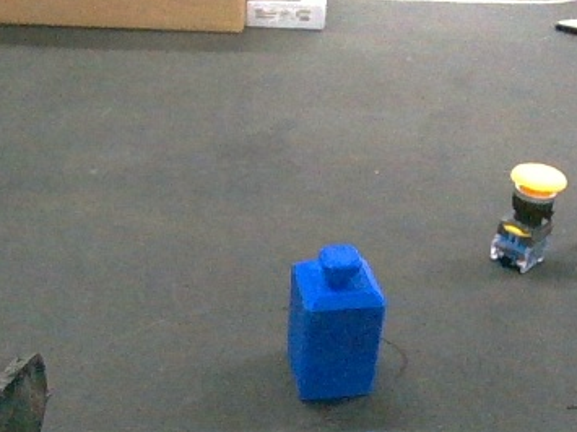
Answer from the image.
Prompt: what depth is the surface at 106,190 at
Report lengths in metres. A rough figure will do. Tell me briefly.
Response: Depth: 0.62 meters.

Prompt: How far apart, point to point, are the surface at 189,223 and the surface at 106,190 (metres)? A rough figure will do. Tell me briefly.
Response: About 0.10 meters apart.

Prompt: From the camera, how far is the surface at 189,223 (metres)? A rough figure will do. Tell me briefly.
Response: 0.57 meters.

Prompt: Camera-to-surface at 517,218 range (metres)? A rough figure will do. Tell me briefly.
Response: The depth is 0.51 meters.

Prompt: I need to know if the surface at 511,361 is closer than 0.6 meters to the camera. (Y/N)
Response: Y

Prompt: From the camera's point of view, is the surface at 119,163 or the surface at 264,257 farther away? Tell me briefly.
Response: Probably the surface at 119,163.

Prompt: I'd like to know the distance between the surface at 119,163 and the surface at 517,218. Report lengths in metres. A rough figure will do. Tell me briefly.
Response: roughly 0.39 meters

Prompt: What's the camera depth reading for the surface at 517,252 (metres)? A rough figure will do. Tell me briefly.
Response: It's 0.52 meters away.

